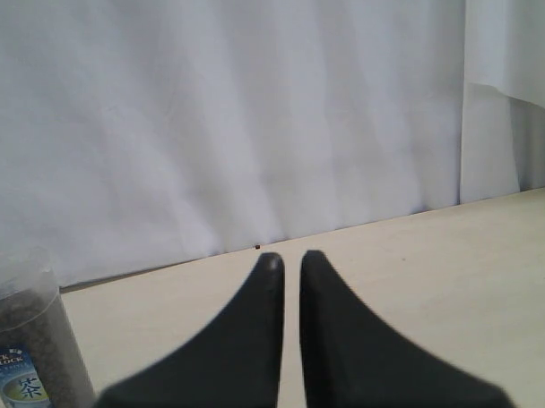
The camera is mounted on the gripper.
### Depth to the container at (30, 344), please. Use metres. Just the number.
0.380

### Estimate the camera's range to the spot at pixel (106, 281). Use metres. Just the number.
0.709

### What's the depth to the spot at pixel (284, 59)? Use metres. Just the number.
0.615

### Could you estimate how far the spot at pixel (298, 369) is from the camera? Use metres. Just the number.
0.451

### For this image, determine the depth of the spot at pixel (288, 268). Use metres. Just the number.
0.640

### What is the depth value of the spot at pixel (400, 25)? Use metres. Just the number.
0.613

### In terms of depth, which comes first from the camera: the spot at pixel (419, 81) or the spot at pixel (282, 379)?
spot at pixel (282, 379)

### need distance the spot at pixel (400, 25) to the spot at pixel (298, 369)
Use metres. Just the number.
0.473

